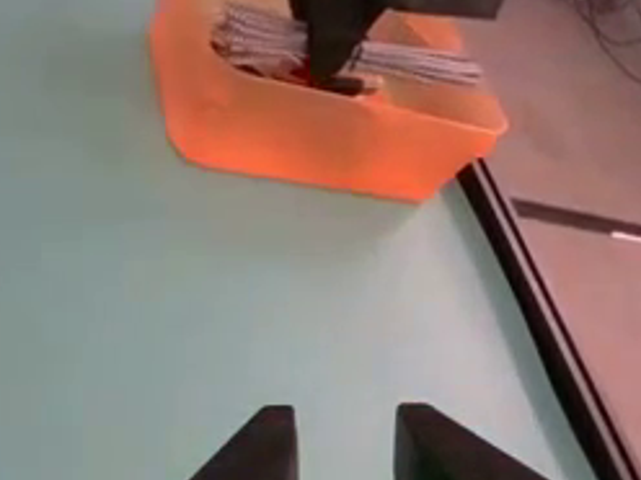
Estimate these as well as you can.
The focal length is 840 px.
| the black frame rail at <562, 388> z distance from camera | 449 mm. |
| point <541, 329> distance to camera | 469 mm. |
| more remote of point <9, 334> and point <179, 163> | Point <179, 163>. |
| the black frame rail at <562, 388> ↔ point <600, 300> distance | 1777 mm. |
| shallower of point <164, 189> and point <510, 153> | Point <164, 189>. |
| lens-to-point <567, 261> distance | 2172 mm. |
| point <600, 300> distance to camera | 2129 mm. |
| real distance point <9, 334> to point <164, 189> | 121 mm. |
